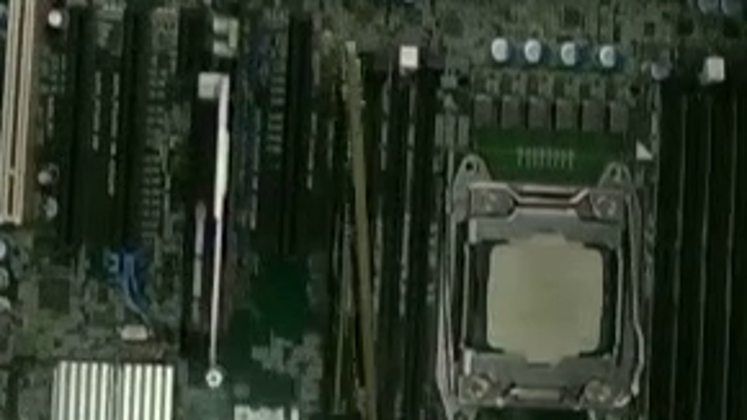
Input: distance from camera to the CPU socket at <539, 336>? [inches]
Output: 14.9 inches from the camera.
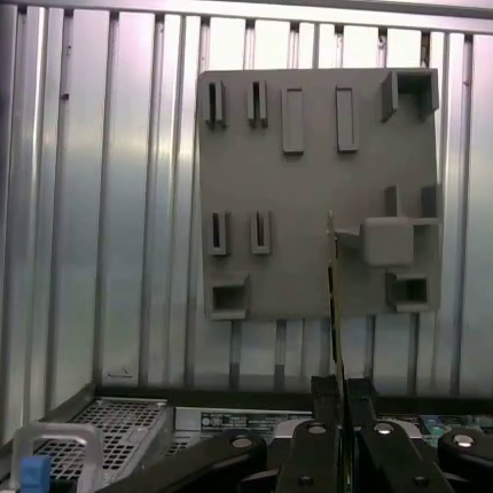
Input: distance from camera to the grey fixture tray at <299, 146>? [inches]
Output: 15.2 inches from the camera.
